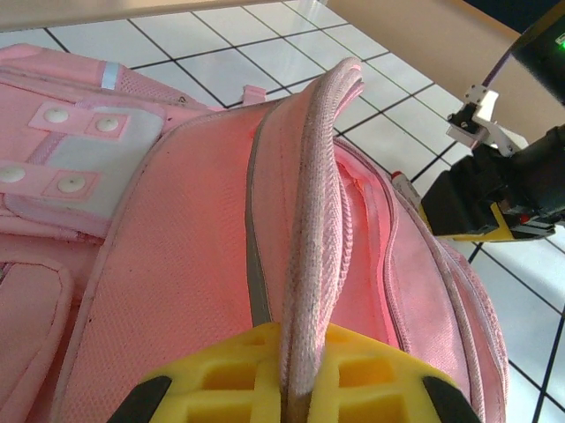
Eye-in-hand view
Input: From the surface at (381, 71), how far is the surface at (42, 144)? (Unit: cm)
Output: 50.5 cm
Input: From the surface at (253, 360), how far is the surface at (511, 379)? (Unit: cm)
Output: 30.8 cm
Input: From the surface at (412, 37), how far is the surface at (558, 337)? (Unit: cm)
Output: 55.2 cm
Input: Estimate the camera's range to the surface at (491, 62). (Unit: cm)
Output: 58.6 cm
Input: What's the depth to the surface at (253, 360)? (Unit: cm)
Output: 7.1 cm
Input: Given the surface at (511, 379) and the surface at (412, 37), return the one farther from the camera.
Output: the surface at (412, 37)
